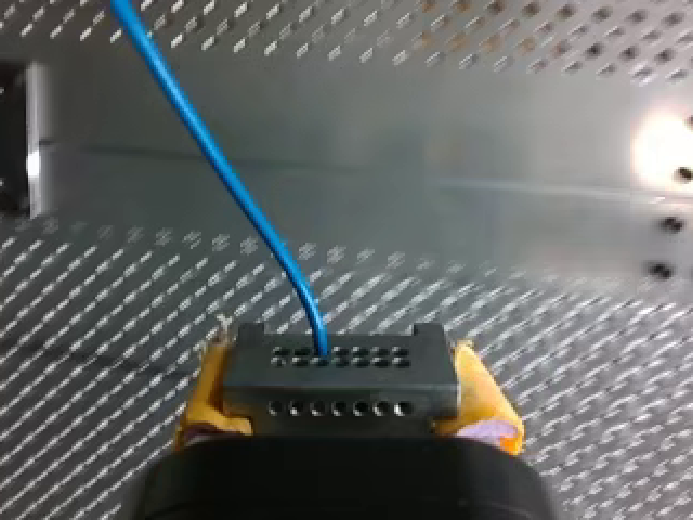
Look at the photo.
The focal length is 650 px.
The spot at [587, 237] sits 418 millimetres from the camera.
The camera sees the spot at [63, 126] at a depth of 431 millimetres.
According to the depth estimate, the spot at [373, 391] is 108 millimetres from the camera.
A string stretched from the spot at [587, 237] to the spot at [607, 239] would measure 12 millimetres.
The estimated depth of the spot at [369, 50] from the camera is 401 millimetres.
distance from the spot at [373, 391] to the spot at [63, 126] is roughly 392 millimetres
